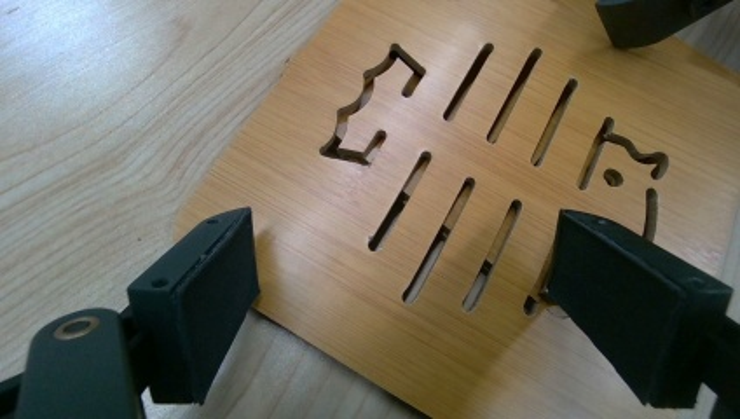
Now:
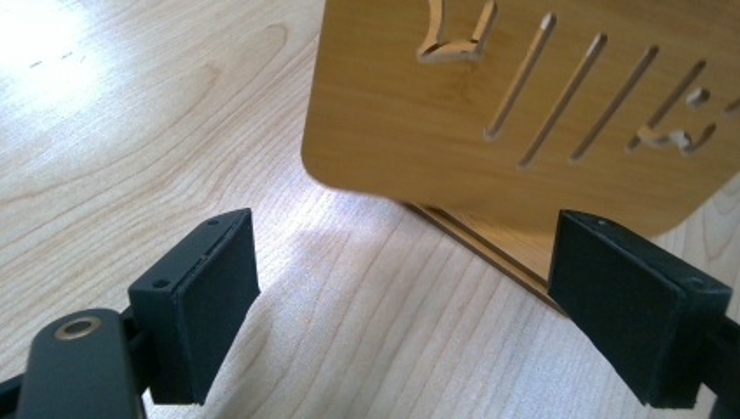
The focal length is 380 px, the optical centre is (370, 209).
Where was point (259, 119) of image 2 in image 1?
[232, 83]
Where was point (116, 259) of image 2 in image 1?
[55, 249]
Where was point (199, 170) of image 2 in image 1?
[158, 144]
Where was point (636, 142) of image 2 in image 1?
moved
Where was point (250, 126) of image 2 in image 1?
[221, 92]
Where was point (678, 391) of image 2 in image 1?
on the gripper
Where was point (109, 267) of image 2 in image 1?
[46, 260]
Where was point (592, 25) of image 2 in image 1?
moved
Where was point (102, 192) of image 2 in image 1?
[43, 171]
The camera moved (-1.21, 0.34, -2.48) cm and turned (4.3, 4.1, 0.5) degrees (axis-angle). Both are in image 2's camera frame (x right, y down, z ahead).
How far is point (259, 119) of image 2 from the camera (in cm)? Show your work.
Same point in image 1: (232, 83)
Lens distortion: small
Without the rotation = (232, 83) rotated by (-4.3, -4.1, -0.5) degrees = (203, 112)
Shift in x = 203 - 259 = -56 px
Pixels from centre = 203 - 370 = -167 px
Depth = (focal length · move right - pixels from centre · move ahead) / shift = (380 · (-1.21) - (-167) · (-2.48)) / (-56) = (-459.8 - 414.16) / (-56) = -873.96 / (-56) = 15.6 cm
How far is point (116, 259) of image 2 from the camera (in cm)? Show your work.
Same point in image 1: (55, 249)
Lens distortion: small
Without the rotation = (55, 249) rotated by (-4.3, -4.1, -0.5) degrees = (3, 285)
Shift in x = 3 - 116 = -113 px
Pixels from centre = 3 - 370 = -367 px
Depth = (focal length · move right - pixels from centre · move ahead) / shift = (380 · (-1.21) - (-367) · (-2.48)) / (-113) = (-459.8 - 910.16) / (-113) = -1369.96 / (-113) = 12.1 cm
